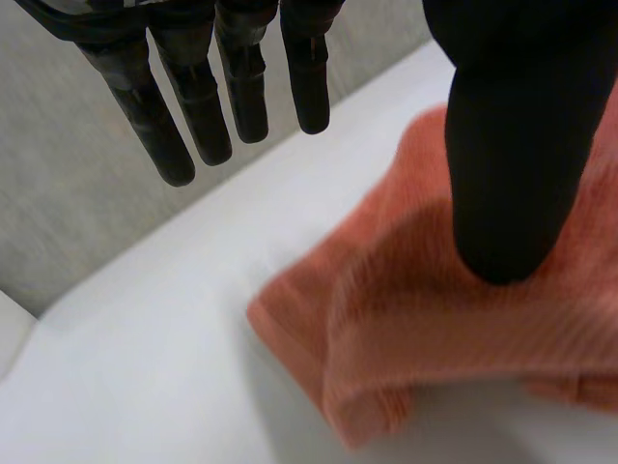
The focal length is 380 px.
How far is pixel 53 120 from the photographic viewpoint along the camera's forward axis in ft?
1.568

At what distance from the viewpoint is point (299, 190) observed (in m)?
0.377

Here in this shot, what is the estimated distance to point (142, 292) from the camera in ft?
1.258

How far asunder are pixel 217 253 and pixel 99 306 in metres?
0.172

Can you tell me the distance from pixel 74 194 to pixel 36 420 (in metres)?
0.317

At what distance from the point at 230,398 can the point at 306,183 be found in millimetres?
237

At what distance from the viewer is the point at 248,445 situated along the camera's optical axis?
0.168 metres

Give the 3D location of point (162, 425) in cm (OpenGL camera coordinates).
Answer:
(-8.1, -10.4, -20.6)

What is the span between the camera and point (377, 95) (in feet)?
1.698

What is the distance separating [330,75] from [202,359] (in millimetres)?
490

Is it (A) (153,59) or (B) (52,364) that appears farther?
(A) (153,59)

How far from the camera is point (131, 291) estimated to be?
1.326 feet

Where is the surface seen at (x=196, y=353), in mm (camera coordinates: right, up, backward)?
(-73, -76, -244)

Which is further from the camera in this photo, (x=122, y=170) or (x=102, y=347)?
(x=122, y=170)

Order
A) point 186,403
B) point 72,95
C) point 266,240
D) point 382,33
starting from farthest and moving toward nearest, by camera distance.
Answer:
point 382,33 > point 72,95 > point 266,240 > point 186,403

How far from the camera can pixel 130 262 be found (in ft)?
1.633

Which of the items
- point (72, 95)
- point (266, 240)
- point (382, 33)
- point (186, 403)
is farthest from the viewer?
point (382, 33)

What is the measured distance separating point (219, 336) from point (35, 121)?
1.380ft

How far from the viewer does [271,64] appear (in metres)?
0.552

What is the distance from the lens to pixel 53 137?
1.587 ft

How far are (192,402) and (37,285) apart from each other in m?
0.454

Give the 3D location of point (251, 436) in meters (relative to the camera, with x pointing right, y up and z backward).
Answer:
(-0.026, -0.091, -0.171)

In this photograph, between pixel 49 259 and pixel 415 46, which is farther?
pixel 415 46
